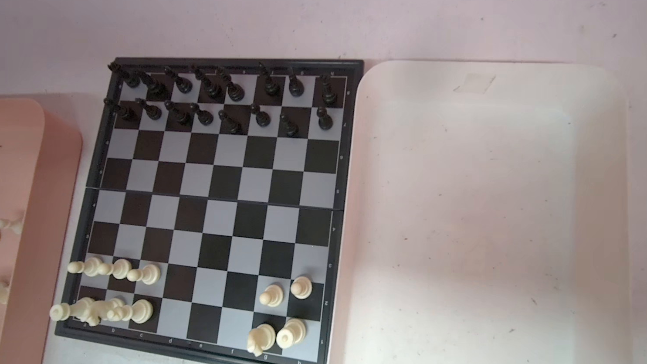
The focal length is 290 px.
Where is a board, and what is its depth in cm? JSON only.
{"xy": [215, 205], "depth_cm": 25.4}
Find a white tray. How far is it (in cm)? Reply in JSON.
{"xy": [482, 295], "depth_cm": 23.0}
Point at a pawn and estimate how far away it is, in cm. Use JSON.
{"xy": [264, 119], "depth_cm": 25.4}
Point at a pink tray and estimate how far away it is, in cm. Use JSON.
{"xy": [6, 148], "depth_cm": 31.9}
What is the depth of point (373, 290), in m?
0.242
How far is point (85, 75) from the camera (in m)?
0.323
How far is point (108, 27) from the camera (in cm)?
32.8
